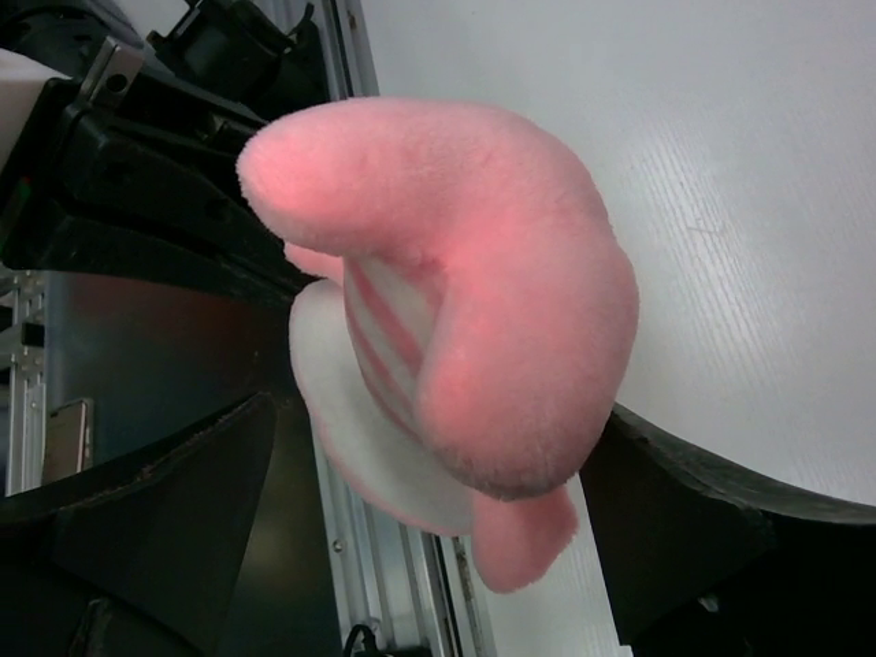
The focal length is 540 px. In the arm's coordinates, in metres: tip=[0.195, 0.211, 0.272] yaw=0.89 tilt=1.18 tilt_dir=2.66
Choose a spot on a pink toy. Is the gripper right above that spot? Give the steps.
Pink toy: pixel (460, 345)
Spot straight below the gripper: (595, 445)
Error right in the picture: about 0.031 m (as if seen from straight overhead; perspective puts the point's pixel left of the landing spot)
Error up in the picture: about 0.003 m
Picture right, in the arm's axes = (cos(yaw), sin(yaw)) = (cos(0.89), sin(0.89)) = (0.629, 0.777)
Picture up, in the arm's axes = (-sin(yaw), cos(yaw)) = (-0.777, 0.629)
Move = error right * picture right + error up * picture up = 0.031 * (0.629, 0.777) + 0.003 * (-0.777, 0.629) = (0.017, 0.026) m
Target = tip + move = (0.195, 0.211) + (0.017, 0.026) = (0.212, 0.237) m
Length of the move = sqrt(0.017^2 + 0.026^2) = 0.031 m
Lined up (within 0.02 m)? 0.031 >= 0.02, so no
